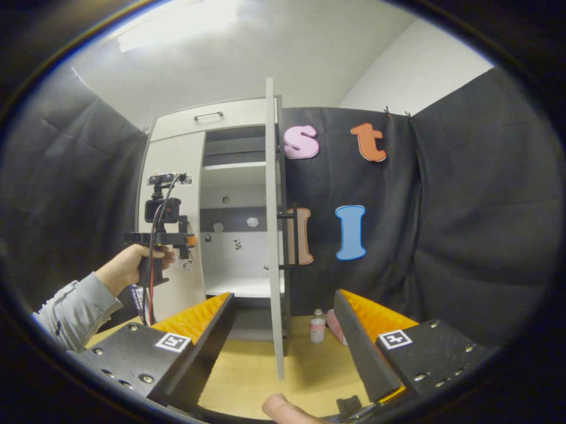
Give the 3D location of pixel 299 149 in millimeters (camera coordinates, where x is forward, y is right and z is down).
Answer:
(941, 88, -376)

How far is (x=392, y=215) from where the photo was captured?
2.895 feet

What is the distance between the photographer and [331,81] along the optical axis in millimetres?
1998

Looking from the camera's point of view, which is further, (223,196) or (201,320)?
(223,196)

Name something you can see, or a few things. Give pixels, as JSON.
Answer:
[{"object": "tabletop", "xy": [253, 377]}]

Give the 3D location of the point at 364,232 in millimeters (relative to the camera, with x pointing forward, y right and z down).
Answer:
(899, 420, 117)

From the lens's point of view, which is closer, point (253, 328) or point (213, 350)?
point (213, 350)

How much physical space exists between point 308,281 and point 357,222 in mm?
422

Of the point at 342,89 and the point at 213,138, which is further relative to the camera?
the point at 342,89

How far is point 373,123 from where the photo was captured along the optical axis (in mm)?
954

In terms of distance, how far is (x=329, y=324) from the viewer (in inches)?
27.14

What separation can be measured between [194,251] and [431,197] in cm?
114.2

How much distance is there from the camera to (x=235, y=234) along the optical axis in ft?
2.781

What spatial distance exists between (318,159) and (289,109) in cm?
42.6

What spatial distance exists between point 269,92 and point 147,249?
1.466ft

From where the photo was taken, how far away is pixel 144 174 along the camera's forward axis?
533 mm

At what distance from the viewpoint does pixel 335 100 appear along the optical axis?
7.890 ft

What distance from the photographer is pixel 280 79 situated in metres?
1.925
